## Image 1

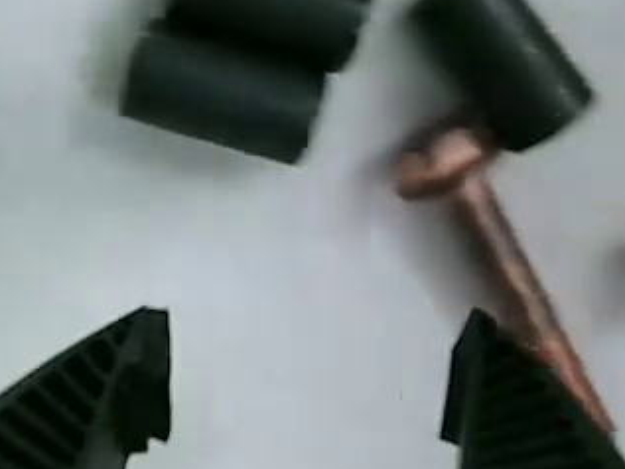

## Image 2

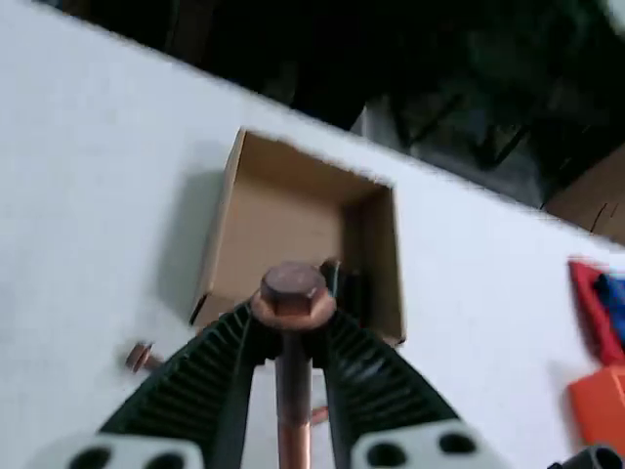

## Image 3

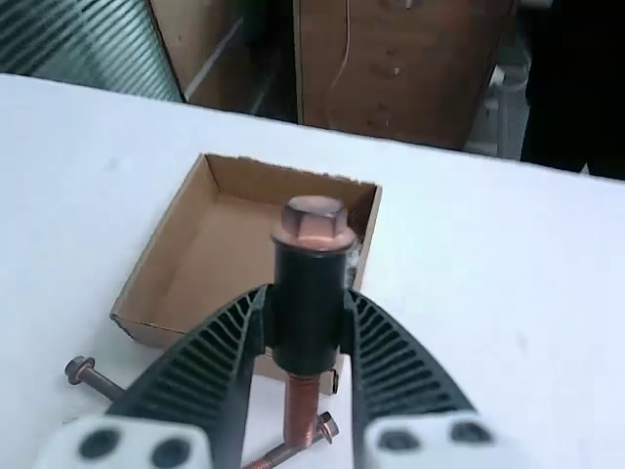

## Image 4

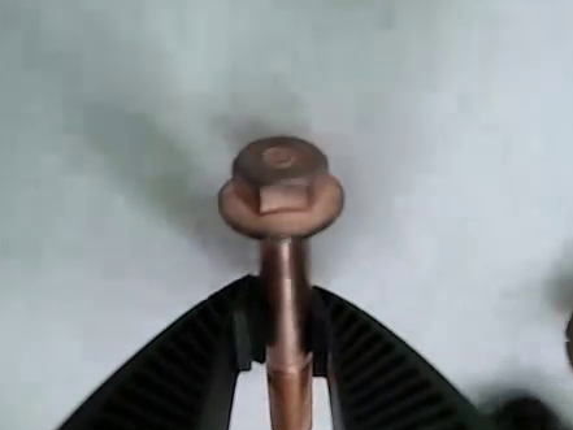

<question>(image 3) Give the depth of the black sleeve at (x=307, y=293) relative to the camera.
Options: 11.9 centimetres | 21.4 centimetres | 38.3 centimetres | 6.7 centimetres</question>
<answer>11.9 centimetres</answer>
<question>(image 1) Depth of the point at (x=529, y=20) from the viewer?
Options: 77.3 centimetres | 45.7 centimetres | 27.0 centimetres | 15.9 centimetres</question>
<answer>15.9 centimetres</answer>
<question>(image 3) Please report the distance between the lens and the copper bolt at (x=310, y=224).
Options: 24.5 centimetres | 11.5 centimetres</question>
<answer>11.5 centimetres</answer>
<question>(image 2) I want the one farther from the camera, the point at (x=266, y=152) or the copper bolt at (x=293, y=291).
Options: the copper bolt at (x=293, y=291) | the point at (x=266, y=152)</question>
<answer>the point at (x=266, y=152)</answer>
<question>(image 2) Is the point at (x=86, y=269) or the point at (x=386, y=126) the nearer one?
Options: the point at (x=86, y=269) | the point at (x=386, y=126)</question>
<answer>the point at (x=86, y=269)</answer>
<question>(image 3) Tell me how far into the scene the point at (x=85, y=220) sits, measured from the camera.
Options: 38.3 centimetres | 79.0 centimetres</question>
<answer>38.3 centimetres</answer>
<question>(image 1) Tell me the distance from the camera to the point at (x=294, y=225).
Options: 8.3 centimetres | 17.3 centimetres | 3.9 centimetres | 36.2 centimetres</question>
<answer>17.3 centimetres</answer>
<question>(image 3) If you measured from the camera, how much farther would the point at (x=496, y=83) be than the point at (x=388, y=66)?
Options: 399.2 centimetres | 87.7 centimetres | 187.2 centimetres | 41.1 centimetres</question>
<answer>41.1 centimetres</answer>
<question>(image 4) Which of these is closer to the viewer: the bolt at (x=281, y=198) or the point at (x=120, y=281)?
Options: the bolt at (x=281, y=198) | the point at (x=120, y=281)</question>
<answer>the bolt at (x=281, y=198)</answer>
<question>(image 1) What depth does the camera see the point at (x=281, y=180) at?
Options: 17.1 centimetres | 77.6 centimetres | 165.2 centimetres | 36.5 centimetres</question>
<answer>17.1 centimetres</answer>
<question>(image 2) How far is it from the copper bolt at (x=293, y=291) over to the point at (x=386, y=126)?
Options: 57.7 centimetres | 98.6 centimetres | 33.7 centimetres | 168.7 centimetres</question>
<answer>168.7 centimetres</answer>
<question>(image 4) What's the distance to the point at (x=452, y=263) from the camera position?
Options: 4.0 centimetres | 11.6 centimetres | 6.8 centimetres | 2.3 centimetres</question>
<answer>11.6 centimetres</answer>
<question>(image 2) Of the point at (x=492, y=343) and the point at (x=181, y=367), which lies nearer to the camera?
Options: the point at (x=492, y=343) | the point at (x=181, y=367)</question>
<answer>the point at (x=181, y=367)</answer>
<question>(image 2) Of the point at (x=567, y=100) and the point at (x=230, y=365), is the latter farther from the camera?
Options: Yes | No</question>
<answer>No</answer>
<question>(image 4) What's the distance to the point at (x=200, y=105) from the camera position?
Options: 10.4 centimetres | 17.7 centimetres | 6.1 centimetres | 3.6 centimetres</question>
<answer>10.4 centimetres</answer>
